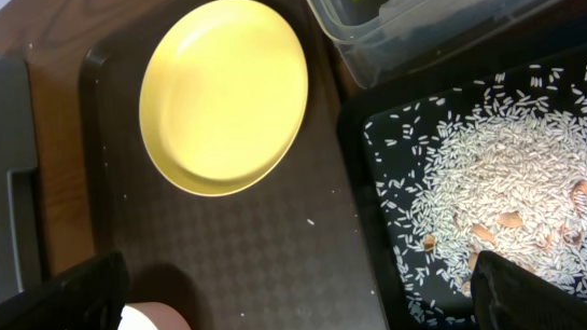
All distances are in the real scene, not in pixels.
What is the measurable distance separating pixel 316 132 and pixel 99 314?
0.23m

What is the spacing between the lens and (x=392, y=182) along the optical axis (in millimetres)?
272

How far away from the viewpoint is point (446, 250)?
25.3 centimetres

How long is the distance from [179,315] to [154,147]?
0.17 m

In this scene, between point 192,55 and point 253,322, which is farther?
point 192,55

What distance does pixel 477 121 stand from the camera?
25.0 centimetres

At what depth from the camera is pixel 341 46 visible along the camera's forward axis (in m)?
0.22

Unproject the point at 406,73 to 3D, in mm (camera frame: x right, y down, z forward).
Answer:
(86, -69, 263)

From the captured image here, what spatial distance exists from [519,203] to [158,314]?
0.31 m

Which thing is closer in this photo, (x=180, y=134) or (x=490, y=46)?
(x=490, y=46)

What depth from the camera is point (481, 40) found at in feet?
0.82

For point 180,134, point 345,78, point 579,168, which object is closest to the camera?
point 579,168

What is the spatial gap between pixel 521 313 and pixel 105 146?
421 millimetres

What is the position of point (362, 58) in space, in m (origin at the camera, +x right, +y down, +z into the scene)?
(0.055, -0.084, 0.273)

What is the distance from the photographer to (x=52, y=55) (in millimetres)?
455

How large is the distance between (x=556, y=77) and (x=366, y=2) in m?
0.14

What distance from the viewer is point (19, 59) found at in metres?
0.47

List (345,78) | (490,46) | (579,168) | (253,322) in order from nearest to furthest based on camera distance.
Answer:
(579,168), (490,46), (345,78), (253,322)

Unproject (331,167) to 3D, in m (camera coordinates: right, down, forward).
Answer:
(0.031, 0.002, 0.291)

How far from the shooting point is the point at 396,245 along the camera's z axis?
0.27 metres

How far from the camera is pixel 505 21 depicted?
245 mm

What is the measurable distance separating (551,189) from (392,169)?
104 mm

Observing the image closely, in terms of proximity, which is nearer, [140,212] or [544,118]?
[544,118]
